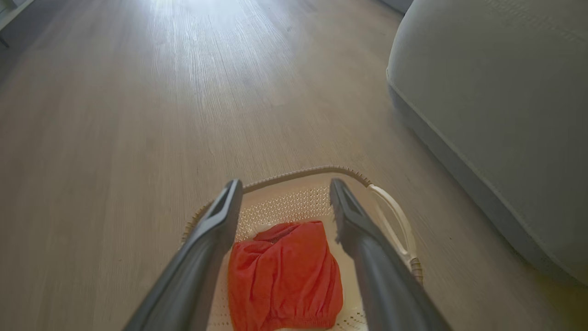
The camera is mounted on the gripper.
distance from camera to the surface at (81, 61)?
Its depth is about 36.2 in.
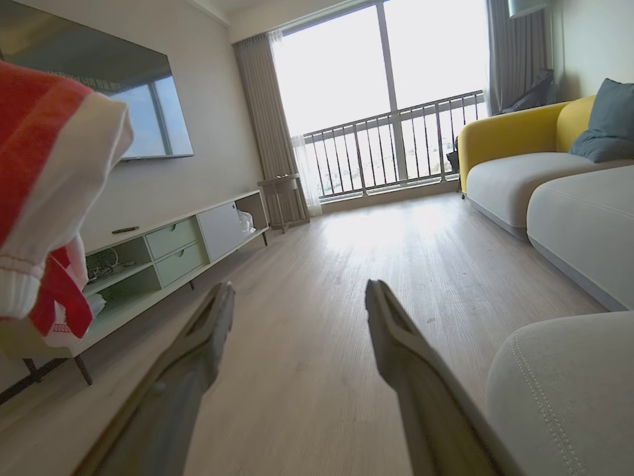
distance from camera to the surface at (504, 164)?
Its depth is about 73.4 in.
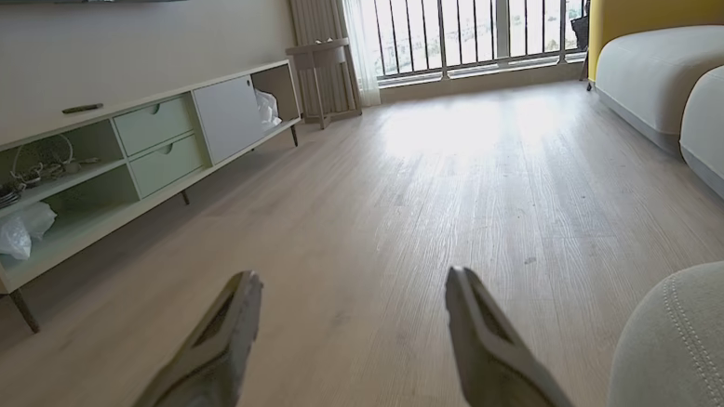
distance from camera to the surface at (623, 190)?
Its depth is about 52.3 in.
